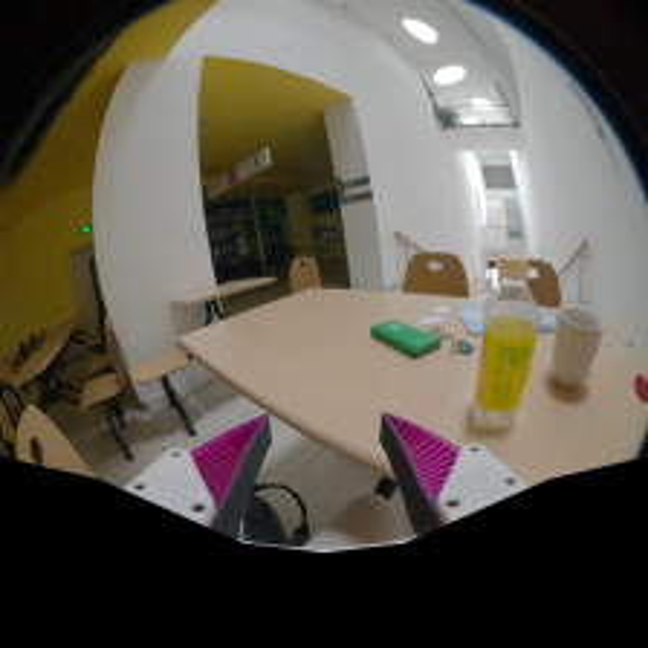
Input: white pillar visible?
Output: yep
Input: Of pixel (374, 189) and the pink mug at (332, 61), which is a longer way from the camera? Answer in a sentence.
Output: I can't spot any pink mug.
